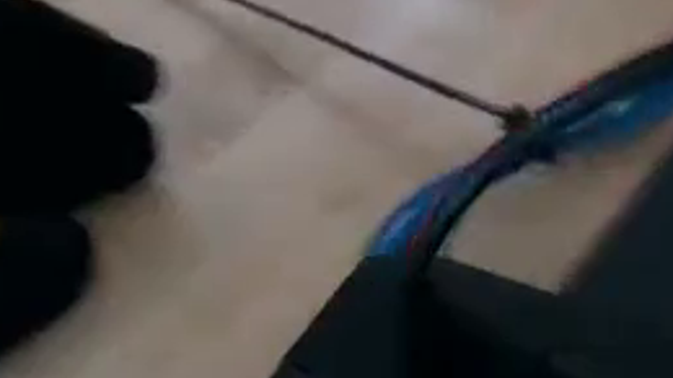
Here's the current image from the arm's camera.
Any idea how far point 234,78 is from point 97,374, in centimeters?
=> About 12.4 cm
Any idea how far point 560,6 is from point 397,169, in centimeters?
=> About 11.6 cm
Any idea how far point 107,343 is from point 177,133, in centimeters?
=> About 8.3 cm
Depth reading at point 397,169, in centimeters?
=> About 24.5 cm
depth from camera for point 107,343
(in centimeters)
=> About 20.0 cm
Would you say point 97,374 is behind point 234,78, depth-wise, from the camera's view?
=> No
